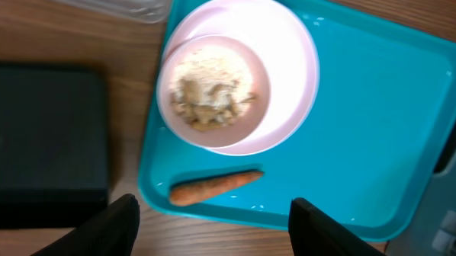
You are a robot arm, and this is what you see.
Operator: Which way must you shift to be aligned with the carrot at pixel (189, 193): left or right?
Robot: left
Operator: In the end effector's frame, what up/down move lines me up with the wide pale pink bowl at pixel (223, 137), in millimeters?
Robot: down: 72
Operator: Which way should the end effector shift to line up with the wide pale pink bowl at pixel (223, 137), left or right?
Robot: right
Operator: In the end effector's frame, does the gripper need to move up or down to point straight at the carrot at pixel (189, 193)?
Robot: down
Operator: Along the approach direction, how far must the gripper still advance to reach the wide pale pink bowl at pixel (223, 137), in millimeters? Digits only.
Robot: 176
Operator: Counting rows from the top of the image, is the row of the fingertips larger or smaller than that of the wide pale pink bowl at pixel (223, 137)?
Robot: Larger.
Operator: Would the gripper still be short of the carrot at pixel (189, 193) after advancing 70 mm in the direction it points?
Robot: Yes.
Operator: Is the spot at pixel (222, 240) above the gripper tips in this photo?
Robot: No.
